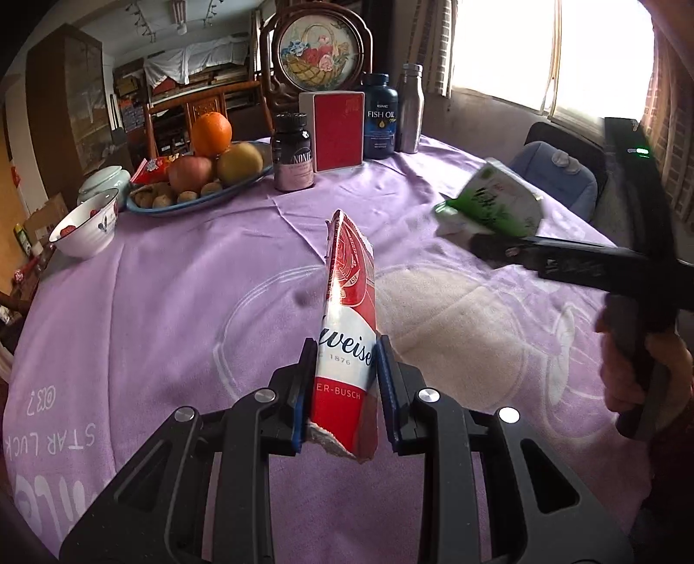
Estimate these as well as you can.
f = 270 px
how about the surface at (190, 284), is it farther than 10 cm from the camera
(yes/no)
yes
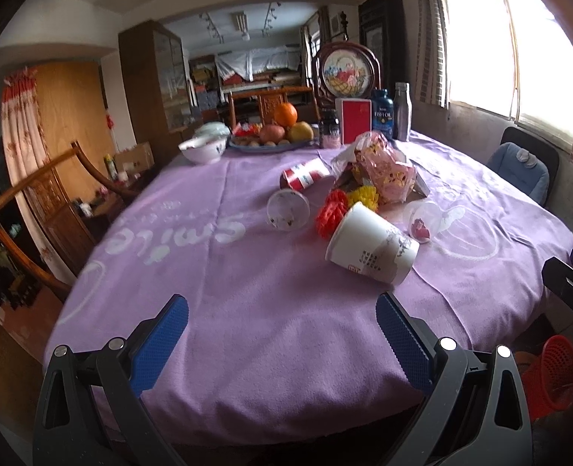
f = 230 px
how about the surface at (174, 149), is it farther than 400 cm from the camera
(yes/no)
no
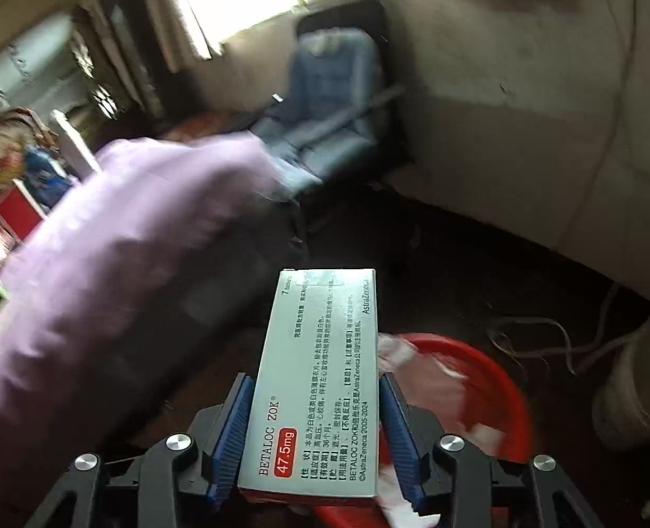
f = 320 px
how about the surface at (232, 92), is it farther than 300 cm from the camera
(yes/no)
no
